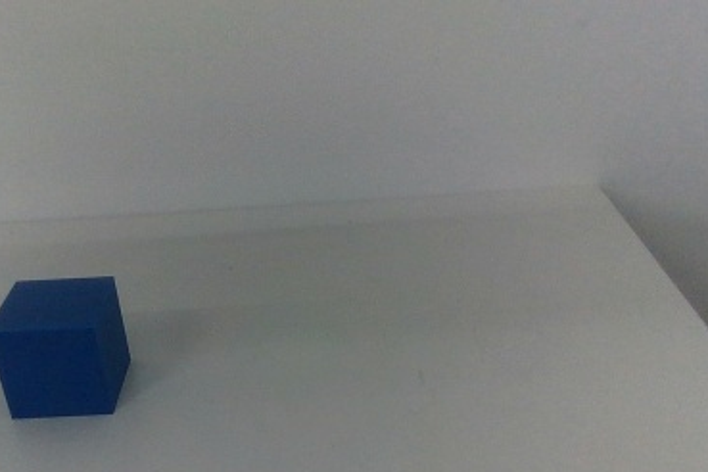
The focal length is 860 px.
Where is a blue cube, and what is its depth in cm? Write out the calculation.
Location: (58, 338)
Opposite edges: (55, 281), (61, 415)
Size in pixels = sqrt((61 - 55)**2 + (415 - 281)**2) = 134 px
Actual size ~ 6.8 cm
Distance from the camera = focal length * actual size / size in pixels = 860 * 6.8 / 134 = 43.6 cm
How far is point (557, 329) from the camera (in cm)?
46.7
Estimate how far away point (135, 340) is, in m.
0.487
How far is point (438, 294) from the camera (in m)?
0.508
